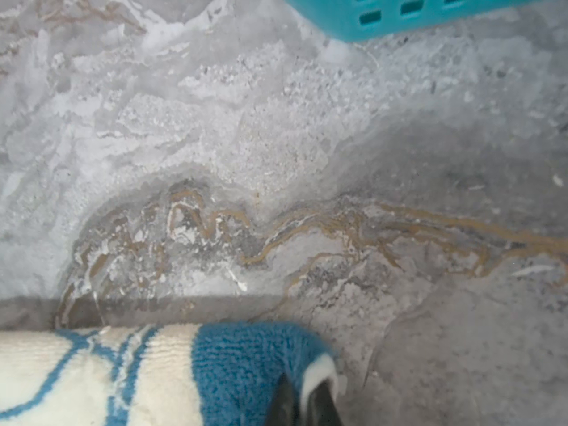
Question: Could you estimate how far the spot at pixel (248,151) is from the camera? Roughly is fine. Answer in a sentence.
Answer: From the lens, the spot at pixel (248,151) is about 12 cm away.

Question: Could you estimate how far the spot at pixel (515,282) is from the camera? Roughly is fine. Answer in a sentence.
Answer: From the lens, the spot at pixel (515,282) is about 8 cm away.

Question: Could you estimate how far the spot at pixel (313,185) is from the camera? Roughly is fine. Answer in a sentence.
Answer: From the lens, the spot at pixel (313,185) is about 11 cm away.

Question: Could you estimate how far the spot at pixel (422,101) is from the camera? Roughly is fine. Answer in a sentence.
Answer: From the lens, the spot at pixel (422,101) is about 9 cm away.

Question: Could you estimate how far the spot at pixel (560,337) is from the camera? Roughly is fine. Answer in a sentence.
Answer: From the lens, the spot at pixel (560,337) is about 8 cm away.

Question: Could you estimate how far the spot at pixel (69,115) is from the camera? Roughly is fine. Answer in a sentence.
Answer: From the lens, the spot at pixel (69,115) is about 15 cm away.

